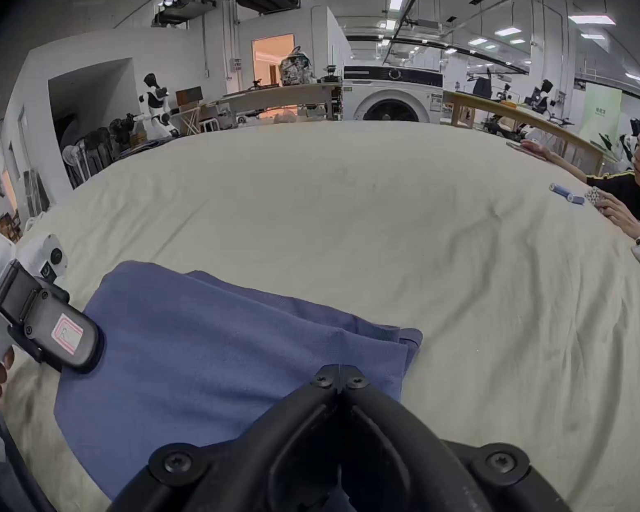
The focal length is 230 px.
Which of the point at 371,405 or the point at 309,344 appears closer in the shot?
the point at 371,405

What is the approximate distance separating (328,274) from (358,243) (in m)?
0.04

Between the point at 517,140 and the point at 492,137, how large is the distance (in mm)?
3643

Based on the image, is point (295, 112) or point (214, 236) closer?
point (214, 236)

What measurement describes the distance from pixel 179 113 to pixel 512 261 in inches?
208.30

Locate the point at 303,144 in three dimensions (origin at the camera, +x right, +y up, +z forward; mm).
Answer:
(-40, 254, 494)

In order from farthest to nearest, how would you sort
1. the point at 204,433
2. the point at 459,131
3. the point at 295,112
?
1. the point at 295,112
2. the point at 459,131
3. the point at 204,433

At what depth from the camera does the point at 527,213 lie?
235 millimetres

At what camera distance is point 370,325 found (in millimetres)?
176

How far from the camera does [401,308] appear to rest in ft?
0.50

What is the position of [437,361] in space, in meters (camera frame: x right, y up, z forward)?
(0.071, -0.064, 0.120)

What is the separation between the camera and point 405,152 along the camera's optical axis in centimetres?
41.8

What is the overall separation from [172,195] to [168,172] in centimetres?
18.7

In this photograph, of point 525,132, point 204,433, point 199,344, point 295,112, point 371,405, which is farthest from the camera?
point 525,132

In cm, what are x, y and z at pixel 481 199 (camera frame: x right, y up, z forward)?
(21.7, 7.9, 26.2)

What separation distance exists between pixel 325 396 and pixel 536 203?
40.3 cm

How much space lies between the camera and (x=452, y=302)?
0.491ft

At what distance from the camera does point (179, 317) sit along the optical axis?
7.35 inches

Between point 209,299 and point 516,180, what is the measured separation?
0.52 meters

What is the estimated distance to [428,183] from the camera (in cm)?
30.0

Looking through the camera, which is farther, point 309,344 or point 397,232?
point 397,232

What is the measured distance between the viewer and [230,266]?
19.8 cm

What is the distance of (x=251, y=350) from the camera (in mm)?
173
